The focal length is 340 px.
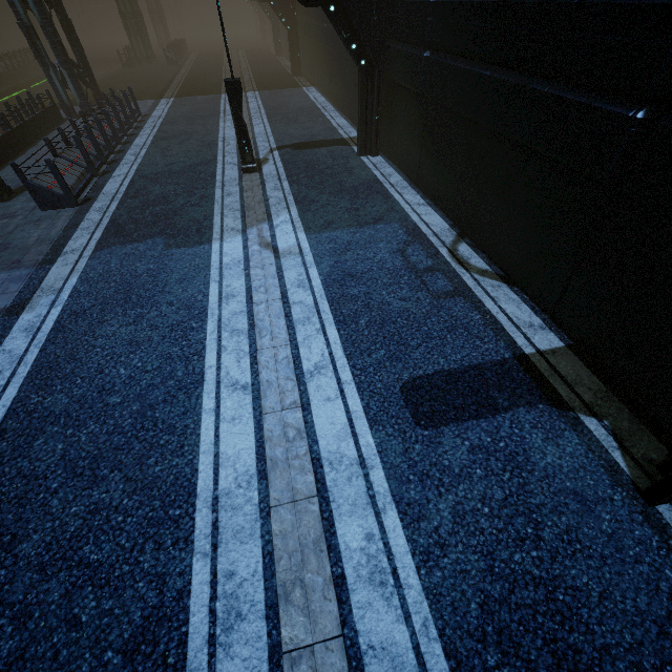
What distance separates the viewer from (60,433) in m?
4.62

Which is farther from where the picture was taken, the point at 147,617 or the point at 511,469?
the point at 511,469

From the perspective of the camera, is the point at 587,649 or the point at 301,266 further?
the point at 301,266

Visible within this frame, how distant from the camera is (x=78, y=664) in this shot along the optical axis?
2998mm

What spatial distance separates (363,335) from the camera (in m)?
5.76

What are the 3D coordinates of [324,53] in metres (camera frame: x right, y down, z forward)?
(-0.58, -14.90, 17.69)

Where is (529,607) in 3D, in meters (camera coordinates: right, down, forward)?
(1.83, 2.56, 3.17)

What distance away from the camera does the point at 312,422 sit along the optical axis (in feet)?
15.3

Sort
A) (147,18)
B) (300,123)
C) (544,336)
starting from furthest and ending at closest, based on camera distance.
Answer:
(147,18) > (300,123) > (544,336)

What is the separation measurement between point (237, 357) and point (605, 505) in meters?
5.18

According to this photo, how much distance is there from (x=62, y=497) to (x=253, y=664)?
292 cm

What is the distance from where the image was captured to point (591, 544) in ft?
11.5

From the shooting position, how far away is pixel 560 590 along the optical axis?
128 inches

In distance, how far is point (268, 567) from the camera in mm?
3484

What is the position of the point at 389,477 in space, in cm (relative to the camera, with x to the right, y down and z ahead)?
(64, 171, 407)

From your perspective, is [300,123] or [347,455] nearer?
[347,455]

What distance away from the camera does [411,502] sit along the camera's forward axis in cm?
386

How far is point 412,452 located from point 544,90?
5.52 m

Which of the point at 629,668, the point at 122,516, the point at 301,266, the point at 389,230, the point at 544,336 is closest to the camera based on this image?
the point at 629,668

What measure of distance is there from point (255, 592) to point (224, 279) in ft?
17.9

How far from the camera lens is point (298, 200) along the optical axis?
380 inches

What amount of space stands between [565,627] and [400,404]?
267 cm

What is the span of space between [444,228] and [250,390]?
6.14 metres
